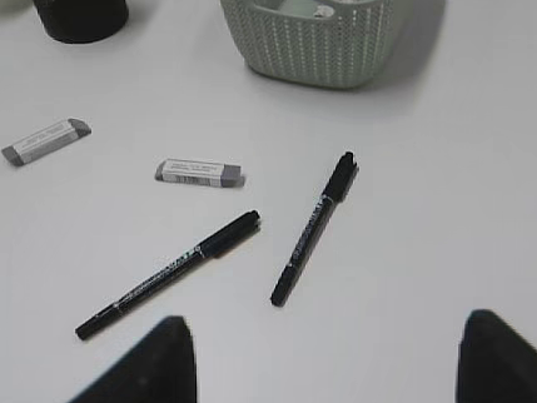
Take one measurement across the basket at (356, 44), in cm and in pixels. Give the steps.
Physical size ≈ 14.4 cm
Opposite edges: (227, 22), (404, 22)
Apparent size = 404 - 227 = 177 px
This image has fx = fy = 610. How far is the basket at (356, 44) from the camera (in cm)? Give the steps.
Distance from the camera = focal length · physical size / apparent size = 610 · 14.4 / 177 = 49.6 cm
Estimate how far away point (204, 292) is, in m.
0.398
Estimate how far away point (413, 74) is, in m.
0.530
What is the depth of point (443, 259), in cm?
41.2
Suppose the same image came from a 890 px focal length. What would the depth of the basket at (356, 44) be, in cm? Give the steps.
Distance from the camera = focal length · physical size / apparent size = 890 · 14.4 / 177 = 72.4 cm
